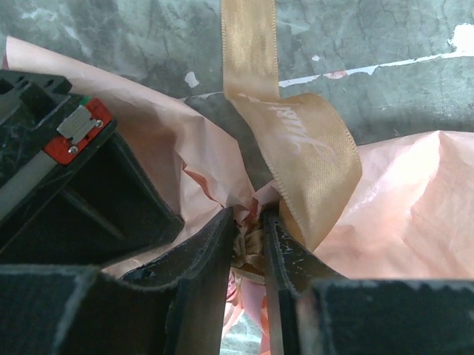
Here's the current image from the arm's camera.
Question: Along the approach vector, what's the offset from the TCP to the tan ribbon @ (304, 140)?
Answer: approximately 1.4 cm

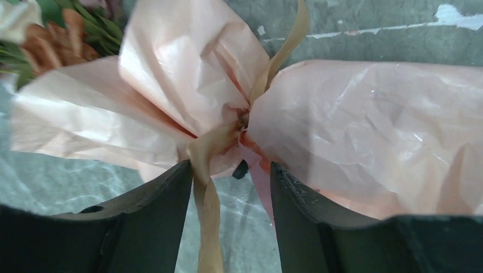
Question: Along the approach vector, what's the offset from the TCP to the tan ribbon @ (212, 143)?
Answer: approximately 1.2 cm

